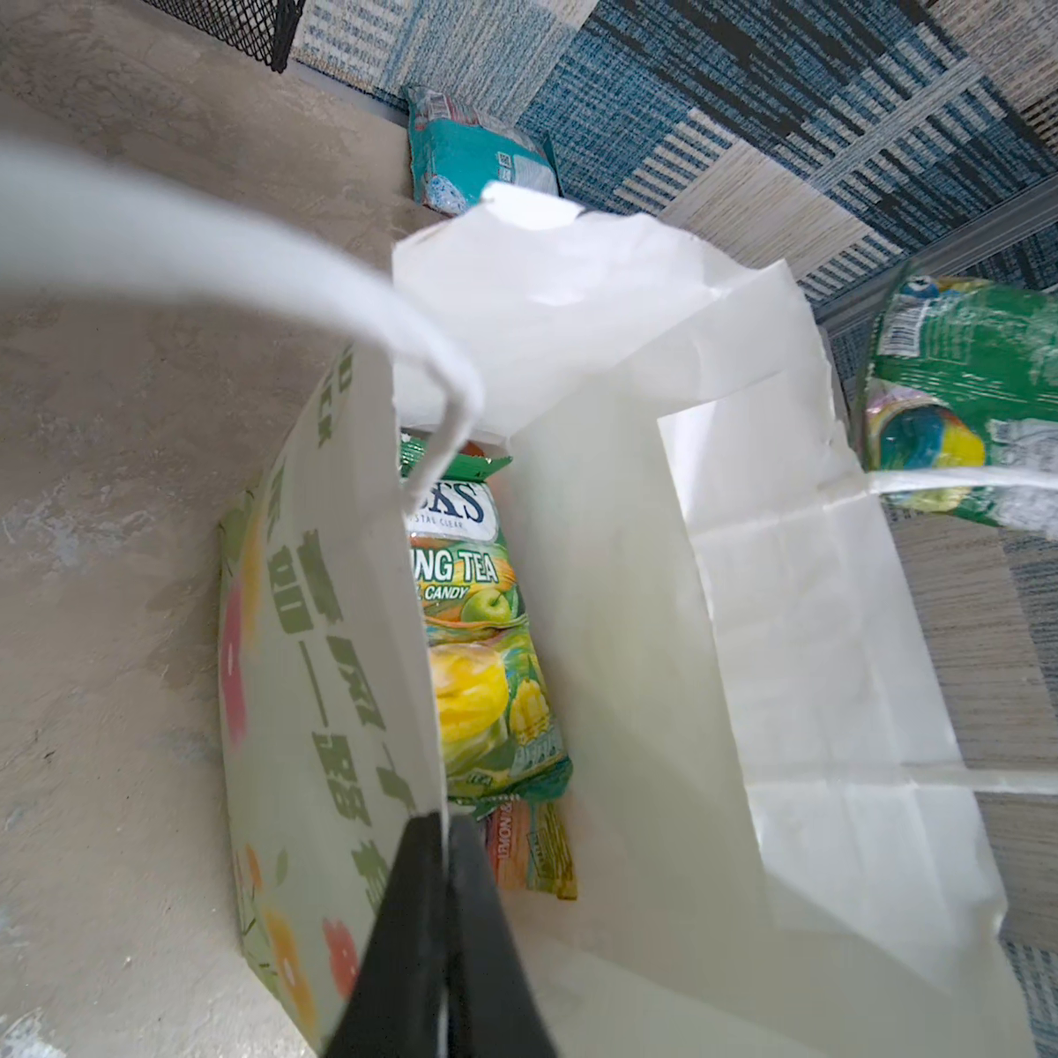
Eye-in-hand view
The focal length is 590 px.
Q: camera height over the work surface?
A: 13.4 inches
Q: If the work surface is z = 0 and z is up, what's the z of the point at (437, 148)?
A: 0.9 inches
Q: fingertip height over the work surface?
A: 9.8 inches
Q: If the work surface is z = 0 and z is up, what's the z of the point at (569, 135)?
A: 1.0 inches
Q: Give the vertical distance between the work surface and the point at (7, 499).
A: 0.0 inches
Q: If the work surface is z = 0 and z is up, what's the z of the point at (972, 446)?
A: 9.7 inches
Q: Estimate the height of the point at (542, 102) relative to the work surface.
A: 1.5 inches
